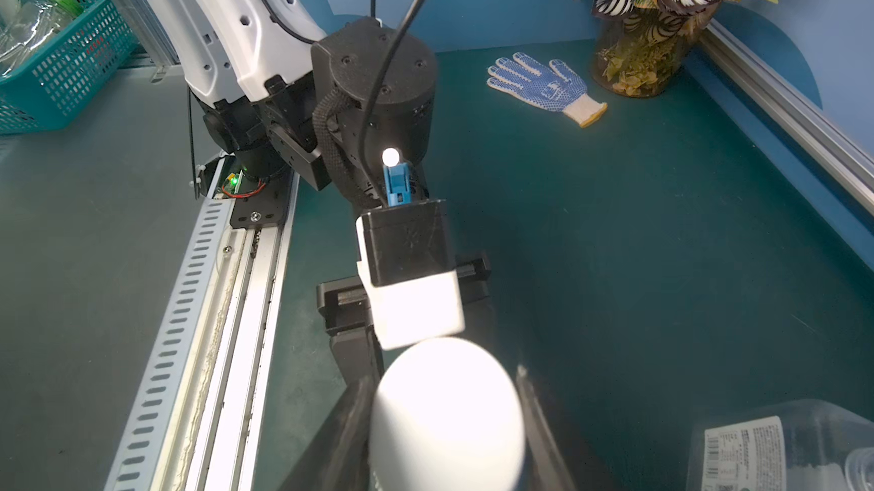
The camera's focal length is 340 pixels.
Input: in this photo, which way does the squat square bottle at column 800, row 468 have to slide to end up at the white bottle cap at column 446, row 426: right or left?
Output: left
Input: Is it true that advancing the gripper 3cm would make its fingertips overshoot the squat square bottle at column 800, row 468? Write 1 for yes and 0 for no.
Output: 0
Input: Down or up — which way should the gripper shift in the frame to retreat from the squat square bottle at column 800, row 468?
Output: up
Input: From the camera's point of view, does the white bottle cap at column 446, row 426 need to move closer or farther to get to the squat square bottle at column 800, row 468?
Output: farther
